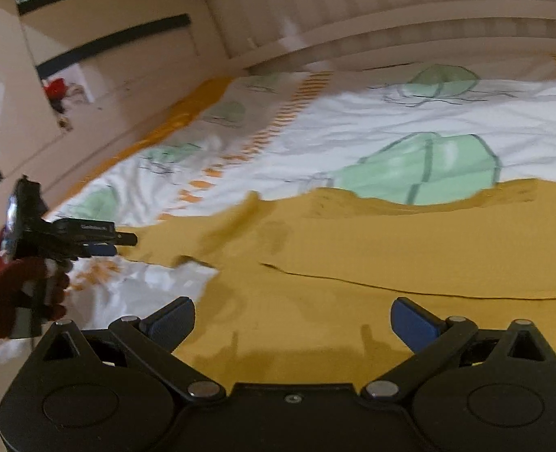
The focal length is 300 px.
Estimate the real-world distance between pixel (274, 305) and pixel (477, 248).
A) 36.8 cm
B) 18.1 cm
B)

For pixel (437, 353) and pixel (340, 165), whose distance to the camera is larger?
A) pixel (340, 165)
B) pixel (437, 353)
A)

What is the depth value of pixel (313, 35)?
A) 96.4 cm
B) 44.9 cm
A)

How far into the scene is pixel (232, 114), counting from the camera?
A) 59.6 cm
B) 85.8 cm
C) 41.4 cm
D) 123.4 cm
B)

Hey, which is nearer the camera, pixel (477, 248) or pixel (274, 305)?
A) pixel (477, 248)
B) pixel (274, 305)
A)

